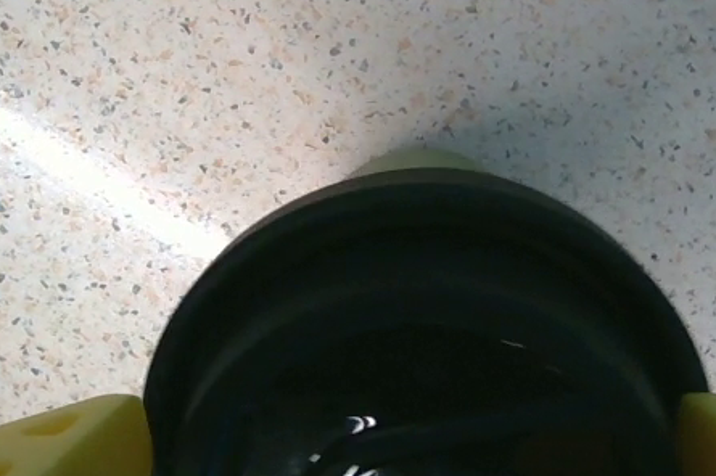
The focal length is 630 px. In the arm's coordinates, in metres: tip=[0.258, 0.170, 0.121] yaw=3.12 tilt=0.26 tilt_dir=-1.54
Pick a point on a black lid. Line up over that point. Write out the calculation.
Black lid: at (422, 394)
Where the gripper would land: (409, 425)
Offset right in the image ≈ 0.002 m
Offset up in the image ≈ 0.010 m
Image right, in the arm's axes = (cos(yaw), sin(yaw)) = (cos(3.12), sin(3.12)) = (-1.000, 0.022)
Image up, in the arm's axes = (-sin(yaw), cos(yaw)) = (-0.022, -1.000)
Move = offset right * image right + offset up * image up = 0.002 * (-1.000, 0.022) + 0.010 * (-0.022, -1.000) = (-0.002, -0.010) m
Goal = tip + move = (0.258, 0.170) + (-0.002, -0.010) = (0.256, 0.160) m
Length of the move = sqrt((-0.002)^2 + (-0.010)^2) = 0.010 m
Lined up already (within 0.02 m)? 0.010 < 0.02, so yes
